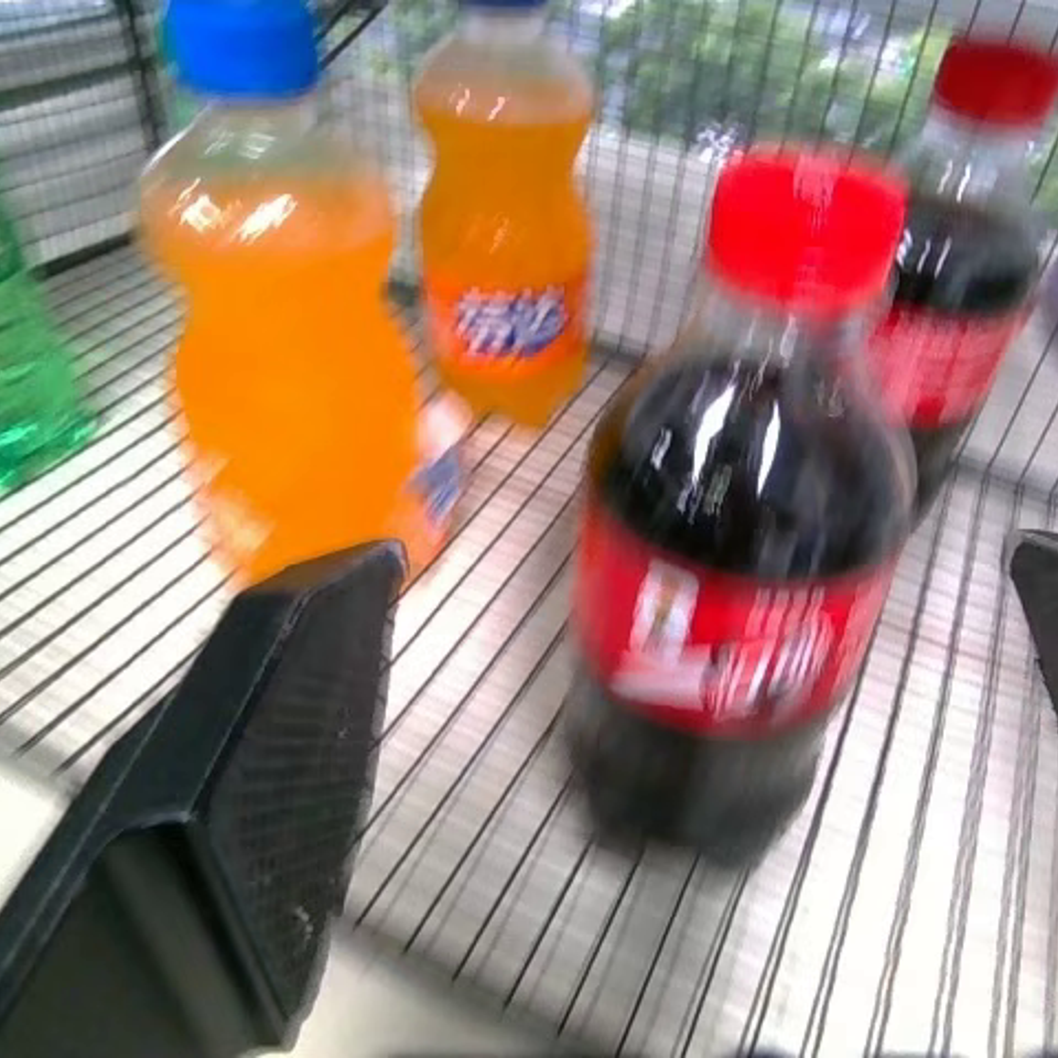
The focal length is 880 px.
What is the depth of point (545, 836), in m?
0.214
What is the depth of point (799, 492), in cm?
14.6
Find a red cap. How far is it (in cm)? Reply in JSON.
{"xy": [803, 232], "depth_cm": 13.3}
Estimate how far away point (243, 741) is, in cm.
6.3
